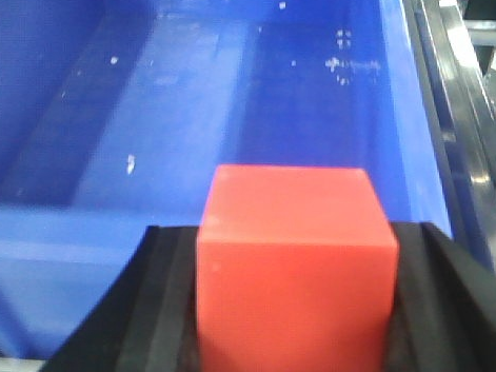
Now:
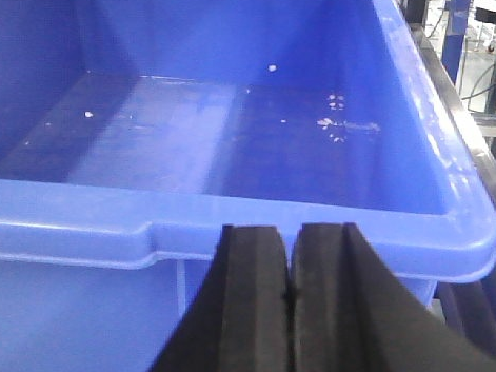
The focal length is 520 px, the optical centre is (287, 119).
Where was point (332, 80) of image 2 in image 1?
[340, 16]
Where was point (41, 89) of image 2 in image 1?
[69, 40]
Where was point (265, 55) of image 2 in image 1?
out of view
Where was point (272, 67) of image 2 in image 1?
[282, 5]
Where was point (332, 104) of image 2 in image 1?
[340, 42]
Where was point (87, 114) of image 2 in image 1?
[113, 60]
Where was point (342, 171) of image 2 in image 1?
[347, 116]
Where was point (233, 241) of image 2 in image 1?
on the gripper
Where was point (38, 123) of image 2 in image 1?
[70, 73]
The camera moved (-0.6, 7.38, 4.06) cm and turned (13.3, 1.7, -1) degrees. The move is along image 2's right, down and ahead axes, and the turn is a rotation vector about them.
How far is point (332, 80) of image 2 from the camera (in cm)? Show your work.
In image 1: (340, 16)
Lens distortion: small
Corrected for the turn = (340, 16) rotated by (-13.3, -1.7, 1) degrees = (324, 139)
Disparity in y = 139 - 80 = 59 px
Pixels from centre = 139 - 119 = 20 px
Depth = (focal length * move down - pixels from centre * move ahead) / disparity = (520 * 7.38 - 20 * 4.06) / 59 = (3837.6 - 81.2) / 59 = 3756.4 / 59 = 63.7 cm
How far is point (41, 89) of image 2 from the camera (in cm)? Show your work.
In image 1: (69, 40)
Lens distortion: small
Corrected for the turn = (69, 40) rotated by (-13.3, -1.7, 1) degrees = (53, 157)
Disparity in y = 157 - 89 = 68 px
Pixels from centre = 157 - 119 = 38 px
Depth = (focal length * move down - pixels from centre * move ahead) / disparity = (520 * 7.38 - 38 * 4.06) / 68 = (3837.6 - 154.28) / 68 = 3683.32 / 68 = 54.2 cm
